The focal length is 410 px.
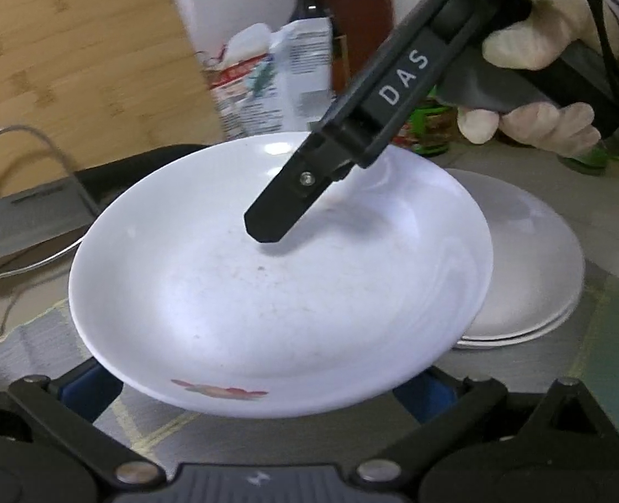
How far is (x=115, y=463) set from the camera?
5.8 cm

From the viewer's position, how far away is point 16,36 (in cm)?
24.3

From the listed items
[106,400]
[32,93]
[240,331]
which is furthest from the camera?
[32,93]

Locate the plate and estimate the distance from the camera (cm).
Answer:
(280, 281), 17.9 cm

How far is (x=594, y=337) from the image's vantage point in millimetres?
227

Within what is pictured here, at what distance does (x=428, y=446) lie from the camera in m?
0.07

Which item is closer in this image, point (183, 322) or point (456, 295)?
point (456, 295)

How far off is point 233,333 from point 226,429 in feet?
0.26

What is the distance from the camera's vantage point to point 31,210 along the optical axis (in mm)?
268

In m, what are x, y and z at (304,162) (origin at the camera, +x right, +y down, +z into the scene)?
(-0.001, -0.031, 0.142)

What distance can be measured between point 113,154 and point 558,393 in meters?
0.35

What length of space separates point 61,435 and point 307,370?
94 mm

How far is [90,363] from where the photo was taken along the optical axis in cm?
11.1

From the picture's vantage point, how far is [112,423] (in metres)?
0.21

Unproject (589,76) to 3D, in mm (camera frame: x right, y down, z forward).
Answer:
(140, -84, 153)

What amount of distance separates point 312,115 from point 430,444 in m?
0.40

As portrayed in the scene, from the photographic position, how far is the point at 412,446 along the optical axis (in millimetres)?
69

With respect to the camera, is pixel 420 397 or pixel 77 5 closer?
pixel 420 397
